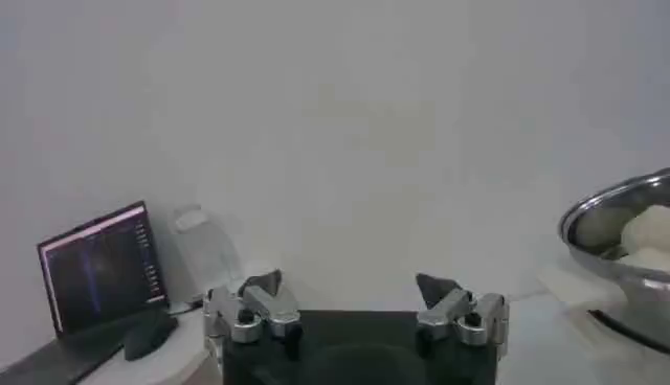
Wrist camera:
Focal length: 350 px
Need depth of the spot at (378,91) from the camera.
68.1 cm
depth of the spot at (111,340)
68.3 cm
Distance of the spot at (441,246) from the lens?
70.3 cm
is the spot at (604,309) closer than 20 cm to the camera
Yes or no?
no
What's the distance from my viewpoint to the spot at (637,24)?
55.1 cm
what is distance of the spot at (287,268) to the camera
78.9 cm
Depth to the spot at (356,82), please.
68.9 cm
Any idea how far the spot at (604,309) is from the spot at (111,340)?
80.3 cm
